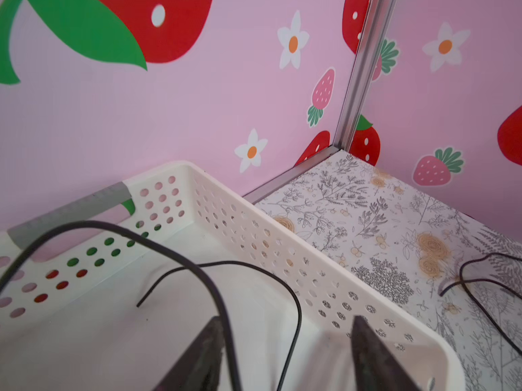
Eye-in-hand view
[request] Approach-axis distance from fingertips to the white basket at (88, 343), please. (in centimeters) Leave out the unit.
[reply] 5.9
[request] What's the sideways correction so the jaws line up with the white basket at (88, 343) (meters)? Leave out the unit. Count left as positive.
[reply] 0.165
